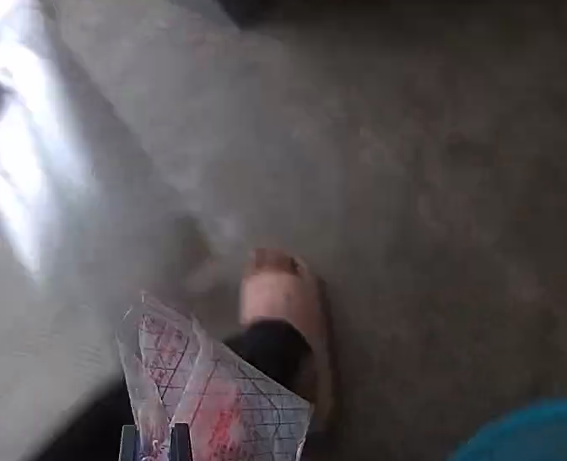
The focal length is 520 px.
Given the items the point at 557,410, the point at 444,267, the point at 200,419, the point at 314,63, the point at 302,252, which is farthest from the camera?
the point at 314,63

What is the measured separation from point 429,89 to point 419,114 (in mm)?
51

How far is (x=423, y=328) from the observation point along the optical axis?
652 mm

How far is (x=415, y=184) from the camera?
2.447 ft

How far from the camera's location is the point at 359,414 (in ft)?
2.090

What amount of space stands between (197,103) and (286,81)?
0.641 feet

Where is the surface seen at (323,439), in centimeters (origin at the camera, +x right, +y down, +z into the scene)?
(6.0, 26.8, 63.9)

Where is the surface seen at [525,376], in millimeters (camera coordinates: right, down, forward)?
(305, 161, 571)

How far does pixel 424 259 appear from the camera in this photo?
0.692 metres

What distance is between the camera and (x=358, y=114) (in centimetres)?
84.3

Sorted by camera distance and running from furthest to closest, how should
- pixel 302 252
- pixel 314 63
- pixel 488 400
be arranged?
pixel 314 63 > pixel 302 252 > pixel 488 400

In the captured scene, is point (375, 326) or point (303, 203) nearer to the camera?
point (375, 326)

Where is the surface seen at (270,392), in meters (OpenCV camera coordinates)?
(-0.003, 0.047, 0.146)

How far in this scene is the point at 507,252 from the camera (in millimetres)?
646

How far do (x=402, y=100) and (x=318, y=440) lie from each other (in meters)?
0.534

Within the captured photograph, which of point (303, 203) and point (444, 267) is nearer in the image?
point (444, 267)

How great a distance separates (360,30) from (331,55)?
77 millimetres

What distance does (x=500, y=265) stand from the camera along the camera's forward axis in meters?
0.644

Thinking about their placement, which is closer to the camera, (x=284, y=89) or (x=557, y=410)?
(x=557, y=410)

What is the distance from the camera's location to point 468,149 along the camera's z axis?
732mm

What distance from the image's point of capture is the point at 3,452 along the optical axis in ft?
0.731

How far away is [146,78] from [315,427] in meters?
0.874

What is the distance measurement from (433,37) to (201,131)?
472 millimetres
